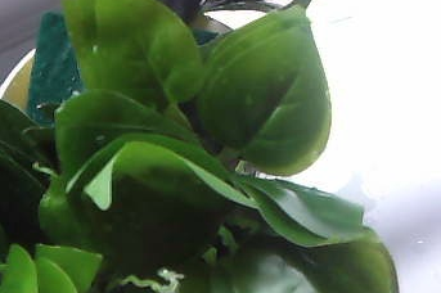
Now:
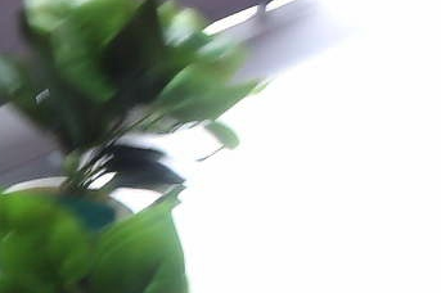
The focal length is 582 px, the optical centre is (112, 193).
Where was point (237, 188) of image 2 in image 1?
[356, 23]
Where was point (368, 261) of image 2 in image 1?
out of view
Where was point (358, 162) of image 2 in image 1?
out of view
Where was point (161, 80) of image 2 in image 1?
out of view
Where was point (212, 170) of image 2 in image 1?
[326, 2]
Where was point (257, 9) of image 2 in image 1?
out of view
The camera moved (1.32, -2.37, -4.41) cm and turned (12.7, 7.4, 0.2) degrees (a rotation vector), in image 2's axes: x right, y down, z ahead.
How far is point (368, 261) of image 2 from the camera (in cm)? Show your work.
Same point in image 1: out of view, so can't triangulate
Depth ≈ 50.5 cm
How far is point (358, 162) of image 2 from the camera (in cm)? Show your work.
Same point in image 1: out of view, so can't triangulate
Depth ≈ 57.8 cm
